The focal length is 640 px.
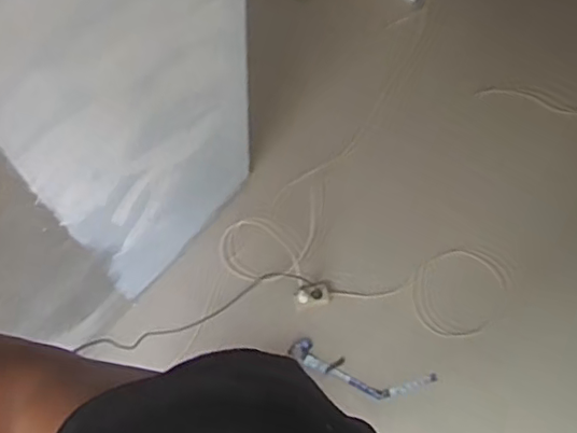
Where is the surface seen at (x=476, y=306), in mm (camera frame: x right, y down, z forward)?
(565, 271, 1935)

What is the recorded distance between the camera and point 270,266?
1902 mm

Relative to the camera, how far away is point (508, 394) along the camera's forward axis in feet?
6.136

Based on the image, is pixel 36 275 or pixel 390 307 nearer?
pixel 36 275

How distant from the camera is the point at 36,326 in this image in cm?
138.3

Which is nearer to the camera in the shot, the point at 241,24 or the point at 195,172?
the point at 241,24

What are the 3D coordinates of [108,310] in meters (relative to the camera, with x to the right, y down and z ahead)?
(-0.490, 0.256, 1.713)

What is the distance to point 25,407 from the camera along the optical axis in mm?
411

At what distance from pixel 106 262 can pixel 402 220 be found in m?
0.960

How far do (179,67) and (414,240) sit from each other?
1.127 metres

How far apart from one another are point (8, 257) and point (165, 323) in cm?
79.3

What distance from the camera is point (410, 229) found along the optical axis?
203.1cm

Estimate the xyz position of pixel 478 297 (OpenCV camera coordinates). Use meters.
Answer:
(0.572, 0.245, 1.937)

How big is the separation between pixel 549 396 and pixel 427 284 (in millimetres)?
464

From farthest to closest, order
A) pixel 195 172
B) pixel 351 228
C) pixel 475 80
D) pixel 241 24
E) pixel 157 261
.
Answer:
pixel 475 80
pixel 351 228
pixel 157 261
pixel 195 172
pixel 241 24

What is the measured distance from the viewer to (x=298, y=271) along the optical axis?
189.9 cm

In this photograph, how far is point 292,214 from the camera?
1955 mm

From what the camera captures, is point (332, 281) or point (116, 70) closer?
point (116, 70)

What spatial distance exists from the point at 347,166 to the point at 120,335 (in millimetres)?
862

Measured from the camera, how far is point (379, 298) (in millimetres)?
1932

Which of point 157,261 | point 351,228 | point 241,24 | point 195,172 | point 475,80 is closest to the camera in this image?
point 241,24

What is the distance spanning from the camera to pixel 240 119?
1.534 meters

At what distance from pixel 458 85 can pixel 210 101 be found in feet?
4.902
